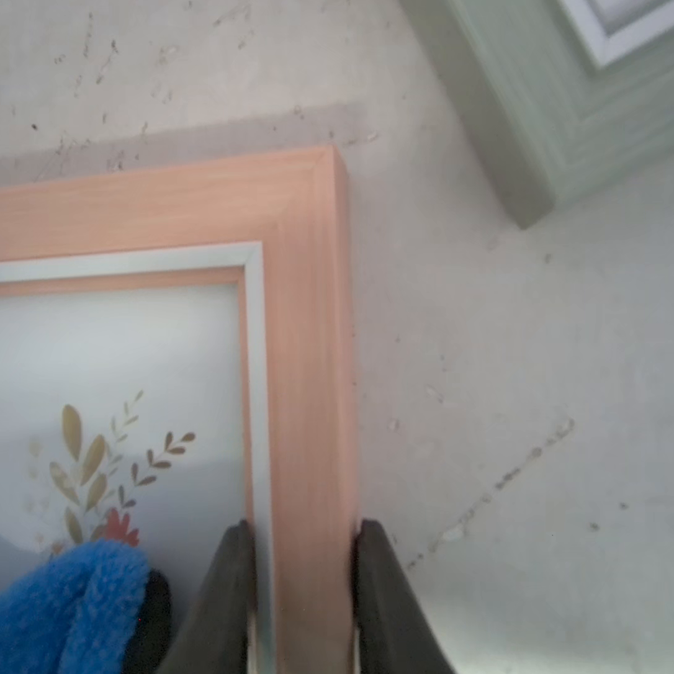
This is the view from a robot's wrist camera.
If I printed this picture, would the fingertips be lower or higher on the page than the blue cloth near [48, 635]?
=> higher
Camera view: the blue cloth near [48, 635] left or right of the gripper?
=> left
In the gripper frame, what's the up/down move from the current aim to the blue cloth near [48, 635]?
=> 0.018 metres down
